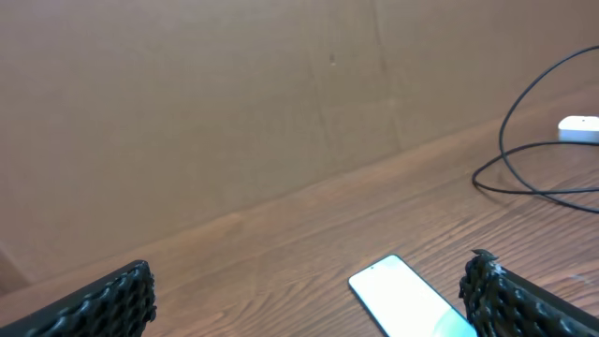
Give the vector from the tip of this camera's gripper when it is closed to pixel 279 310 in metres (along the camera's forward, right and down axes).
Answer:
(0.297, -0.026, 0.149)

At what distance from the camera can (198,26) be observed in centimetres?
51.8

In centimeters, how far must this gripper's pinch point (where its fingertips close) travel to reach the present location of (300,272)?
36.4

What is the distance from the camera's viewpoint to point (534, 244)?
0.37m

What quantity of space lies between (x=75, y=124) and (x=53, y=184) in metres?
0.13

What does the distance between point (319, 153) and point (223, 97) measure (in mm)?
223

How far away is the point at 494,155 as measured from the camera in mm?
554

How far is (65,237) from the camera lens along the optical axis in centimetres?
61.1

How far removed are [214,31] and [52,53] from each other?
0.27 m

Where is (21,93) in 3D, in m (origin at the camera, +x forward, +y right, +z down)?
(0.507, -0.469, -0.128)

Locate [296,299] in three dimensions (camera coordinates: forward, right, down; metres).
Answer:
(0.401, -0.005, 0.172)

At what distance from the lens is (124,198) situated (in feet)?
1.98

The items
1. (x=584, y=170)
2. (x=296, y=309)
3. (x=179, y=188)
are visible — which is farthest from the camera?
(x=179, y=188)

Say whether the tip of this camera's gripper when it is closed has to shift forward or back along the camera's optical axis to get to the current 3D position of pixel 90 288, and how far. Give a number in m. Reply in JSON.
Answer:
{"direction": "back", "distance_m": 0.028}

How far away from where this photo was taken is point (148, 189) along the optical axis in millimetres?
605

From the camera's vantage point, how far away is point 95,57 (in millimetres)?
508

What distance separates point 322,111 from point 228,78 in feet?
0.63

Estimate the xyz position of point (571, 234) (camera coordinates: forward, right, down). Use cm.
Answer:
(36.4, 32.8, 7.9)

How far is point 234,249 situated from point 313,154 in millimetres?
246

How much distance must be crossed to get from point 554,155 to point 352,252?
15.04 inches

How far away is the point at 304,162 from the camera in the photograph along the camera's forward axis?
64.4 centimetres

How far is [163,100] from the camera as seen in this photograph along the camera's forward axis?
551 millimetres

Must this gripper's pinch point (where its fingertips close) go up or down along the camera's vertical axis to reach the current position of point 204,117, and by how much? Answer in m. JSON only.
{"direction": "up", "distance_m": 0.132}

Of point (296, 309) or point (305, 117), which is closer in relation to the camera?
point (296, 309)

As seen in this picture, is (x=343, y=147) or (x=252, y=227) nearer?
(x=252, y=227)

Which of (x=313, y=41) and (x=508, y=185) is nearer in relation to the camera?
(x=508, y=185)

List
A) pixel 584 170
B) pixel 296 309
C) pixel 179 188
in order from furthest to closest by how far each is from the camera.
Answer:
pixel 179 188 → pixel 584 170 → pixel 296 309
